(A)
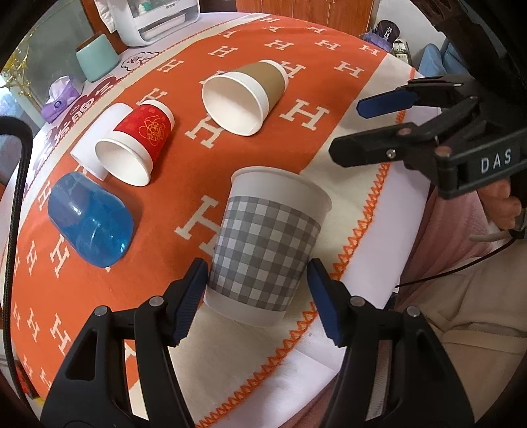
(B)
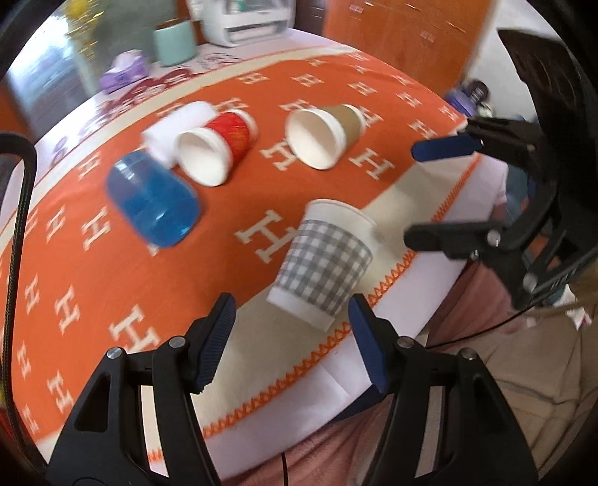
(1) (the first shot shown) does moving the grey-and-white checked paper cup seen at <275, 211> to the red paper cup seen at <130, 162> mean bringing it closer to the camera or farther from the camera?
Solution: farther
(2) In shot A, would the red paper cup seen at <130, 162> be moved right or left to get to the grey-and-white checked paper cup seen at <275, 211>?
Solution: right
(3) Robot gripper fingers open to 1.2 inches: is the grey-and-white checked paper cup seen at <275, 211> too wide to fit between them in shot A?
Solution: yep
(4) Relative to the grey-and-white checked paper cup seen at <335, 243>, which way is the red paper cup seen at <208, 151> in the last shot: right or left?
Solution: left
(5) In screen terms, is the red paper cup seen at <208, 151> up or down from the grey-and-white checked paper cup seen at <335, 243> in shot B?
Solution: up
